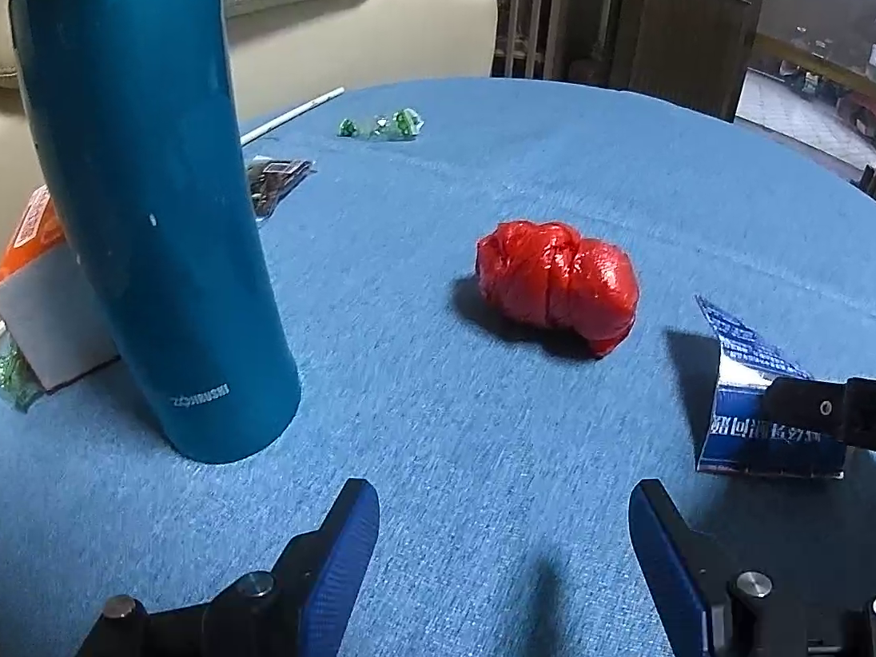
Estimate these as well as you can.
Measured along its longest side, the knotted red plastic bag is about three inches.
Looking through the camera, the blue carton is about seven inches away.
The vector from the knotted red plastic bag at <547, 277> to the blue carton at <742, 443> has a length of four inches.
